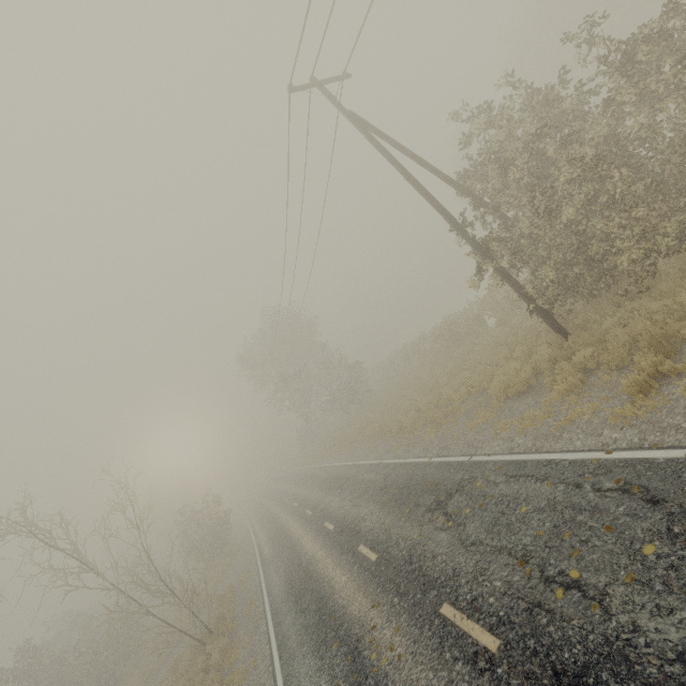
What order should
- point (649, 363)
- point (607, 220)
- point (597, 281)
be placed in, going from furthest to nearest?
1. point (597, 281)
2. point (607, 220)
3. point (649, 363)

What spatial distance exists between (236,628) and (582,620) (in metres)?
15.6

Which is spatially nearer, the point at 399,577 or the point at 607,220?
the point at 399,577

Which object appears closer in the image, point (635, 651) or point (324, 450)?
point (635, 651)

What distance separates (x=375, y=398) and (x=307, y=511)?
15485 mm

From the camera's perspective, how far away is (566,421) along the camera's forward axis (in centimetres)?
792

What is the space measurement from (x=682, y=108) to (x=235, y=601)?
26.0 meters

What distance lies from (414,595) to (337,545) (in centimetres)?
588

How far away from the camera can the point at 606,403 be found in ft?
24.3

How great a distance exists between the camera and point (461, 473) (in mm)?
9516

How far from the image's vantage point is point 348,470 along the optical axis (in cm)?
1970

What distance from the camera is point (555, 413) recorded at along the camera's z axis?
338 inches

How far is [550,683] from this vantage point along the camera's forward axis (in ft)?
13.2

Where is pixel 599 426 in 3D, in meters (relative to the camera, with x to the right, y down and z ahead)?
(5.28, 1.71, 7.05)

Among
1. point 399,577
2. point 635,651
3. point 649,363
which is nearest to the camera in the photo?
point 635,651

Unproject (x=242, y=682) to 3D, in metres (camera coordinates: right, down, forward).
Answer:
(-3.09, 10.46, 10.58)

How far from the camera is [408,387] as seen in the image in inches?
947

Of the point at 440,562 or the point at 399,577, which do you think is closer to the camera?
the point at 440,562

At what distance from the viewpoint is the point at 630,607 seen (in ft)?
13.1

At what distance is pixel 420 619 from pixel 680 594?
422 cm

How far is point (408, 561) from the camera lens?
8.10 meters
